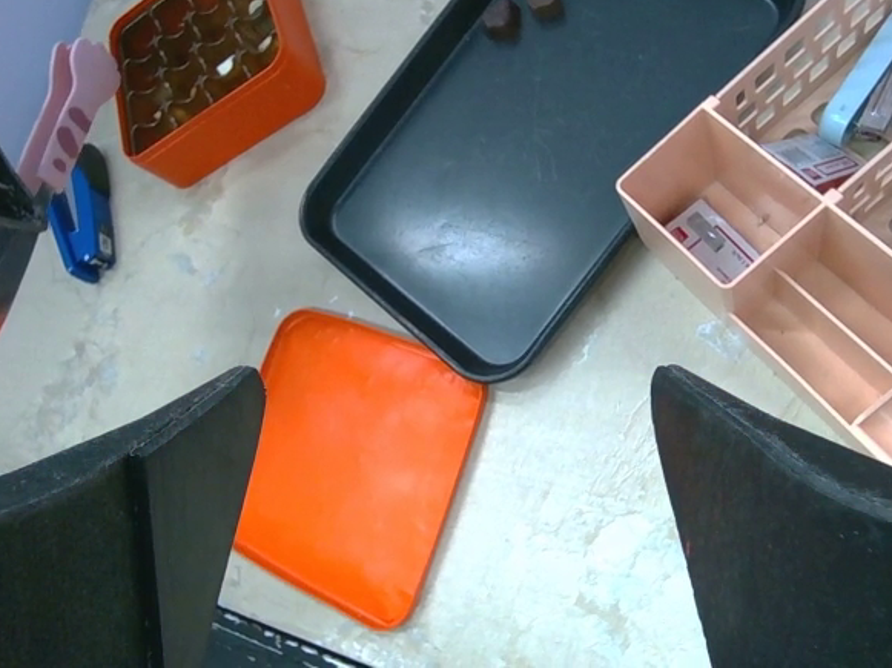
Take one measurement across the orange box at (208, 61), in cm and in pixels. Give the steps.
True size ≈ 20.0 cm
Edges: (118, 120), (300, 2)
Size in pixels = √((300 − 118)² + (120 − 2)²) = 217 px
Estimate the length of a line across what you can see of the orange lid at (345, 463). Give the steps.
True size ≈ 18.8 cm
Edges: (303, 588), (390, 335)
Size in pixels = √((390 − 303)² + (588 − 335)²) = 268 px
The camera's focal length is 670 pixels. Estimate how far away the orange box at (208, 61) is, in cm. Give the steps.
Depth = focal length × true size ÷ size in pixels = 670 × 20.0 ÷ 217 = 61.8 cm
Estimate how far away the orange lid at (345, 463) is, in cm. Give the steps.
Depth = focal length × true size ÷ size in pixels = 670 × 18.8 ÷ 268 = 47.0 cm
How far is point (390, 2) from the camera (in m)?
0.589
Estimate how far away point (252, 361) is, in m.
0.542
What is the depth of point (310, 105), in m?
0.588
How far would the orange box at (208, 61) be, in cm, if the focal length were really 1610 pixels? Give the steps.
Depth = focal length × true size ÷ size in pixels = 1610 × 20.0 ÷ 217 = 148.4 cm
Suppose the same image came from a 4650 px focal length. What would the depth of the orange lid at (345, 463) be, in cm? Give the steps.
Depth = focal length × true size ÷ size in pixels = 4650 × 18.8 ÷ 268 = 326.2 cm
